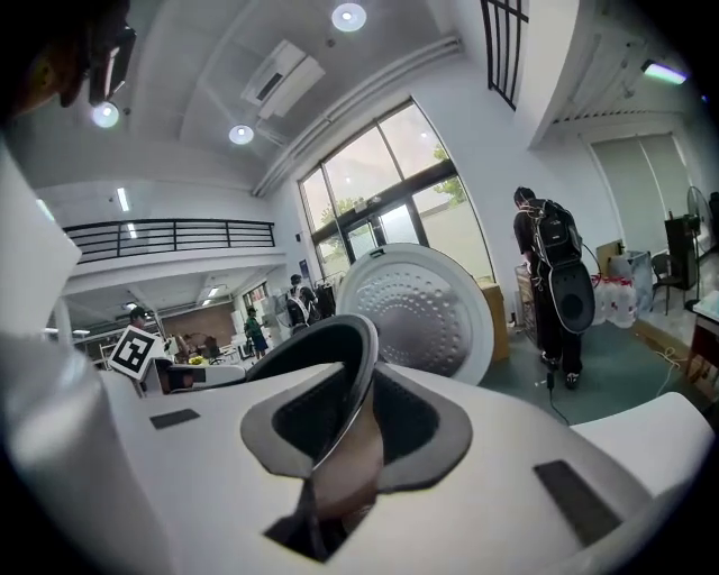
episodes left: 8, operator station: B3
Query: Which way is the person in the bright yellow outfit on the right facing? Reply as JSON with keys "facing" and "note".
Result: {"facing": "away from the camera", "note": "the outfit is black, not bright yellow"}
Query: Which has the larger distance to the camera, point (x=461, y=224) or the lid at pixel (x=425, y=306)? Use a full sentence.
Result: Of point (x=461, y=224) and the lid at pixel (x=425, y=306), the one farther from the camera is point (x=461, y=224).
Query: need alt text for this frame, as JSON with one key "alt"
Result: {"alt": "Fisheye wrist view of a high-ceilinged workspace with tall windows, a round dimpled metal lid in front and people in the background"}
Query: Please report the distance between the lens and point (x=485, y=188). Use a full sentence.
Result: The range from the camera to point (x=485, y=188) is 6.3 ft.
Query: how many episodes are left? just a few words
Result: 8 episodes
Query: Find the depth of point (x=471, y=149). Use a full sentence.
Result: Seen from the camera, point (x=471, y=149) lies at a depth of 6.3 ft.
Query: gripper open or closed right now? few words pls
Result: can't tell for sure
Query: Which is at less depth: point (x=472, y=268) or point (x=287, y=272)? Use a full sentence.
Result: Of point (x=472, y=268) and point (x=287, y=272), the camera is closer to point (x=472, y=268).
